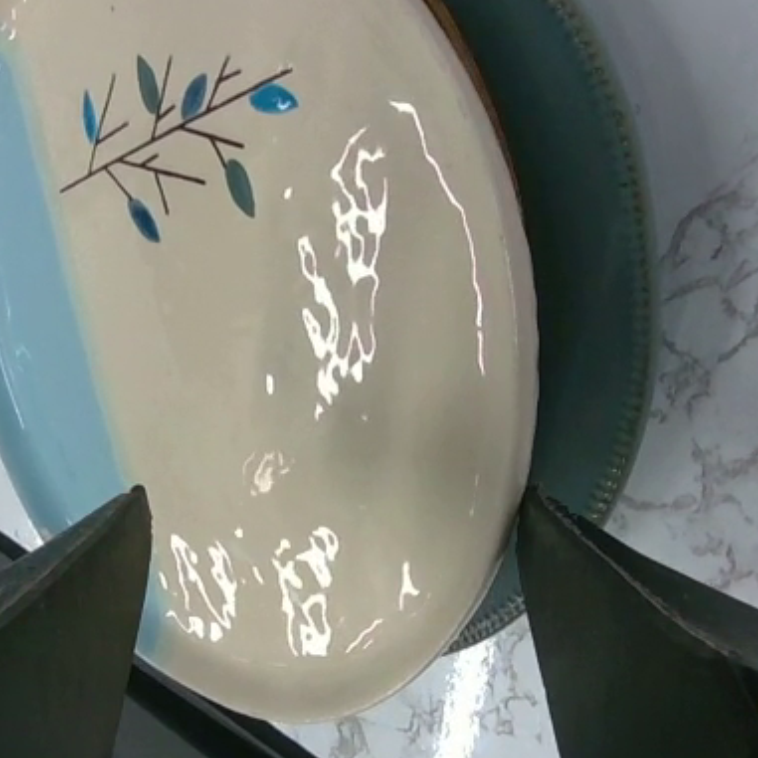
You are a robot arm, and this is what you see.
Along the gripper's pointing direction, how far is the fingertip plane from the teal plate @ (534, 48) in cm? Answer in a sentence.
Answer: It's 6.6 cm.
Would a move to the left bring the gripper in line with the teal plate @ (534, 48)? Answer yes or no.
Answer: No.
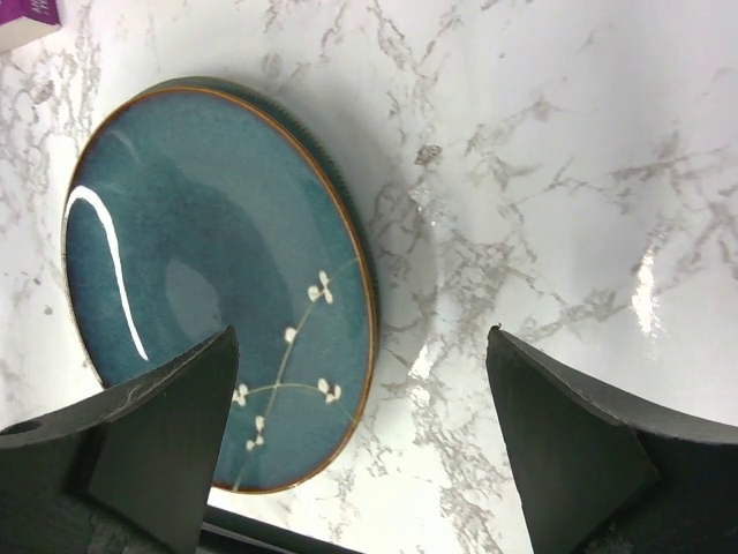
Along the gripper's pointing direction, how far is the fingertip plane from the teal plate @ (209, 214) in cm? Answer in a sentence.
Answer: It's 10.4 cm.
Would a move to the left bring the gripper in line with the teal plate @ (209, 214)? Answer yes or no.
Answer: Yes.
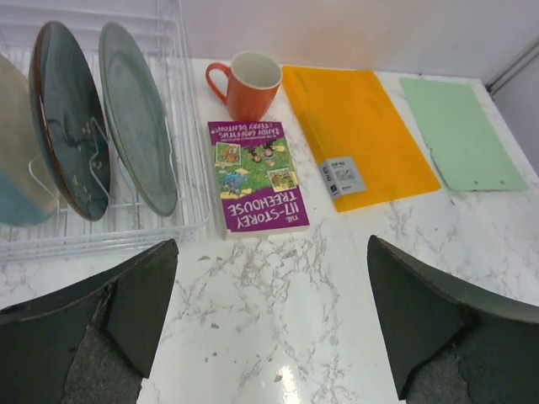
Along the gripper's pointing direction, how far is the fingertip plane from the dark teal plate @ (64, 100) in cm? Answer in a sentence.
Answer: It's 21.1 cm.
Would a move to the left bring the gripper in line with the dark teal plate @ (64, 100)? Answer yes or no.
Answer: Yes.
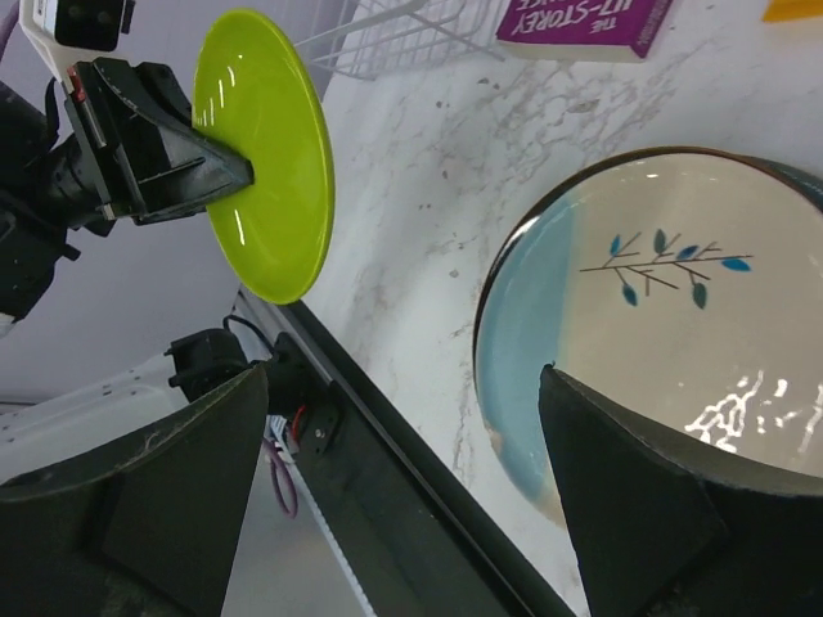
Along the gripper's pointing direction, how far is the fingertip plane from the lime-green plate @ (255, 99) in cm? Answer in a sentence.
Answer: It's 18.3 cm.
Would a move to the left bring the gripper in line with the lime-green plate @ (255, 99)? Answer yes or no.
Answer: Yes.
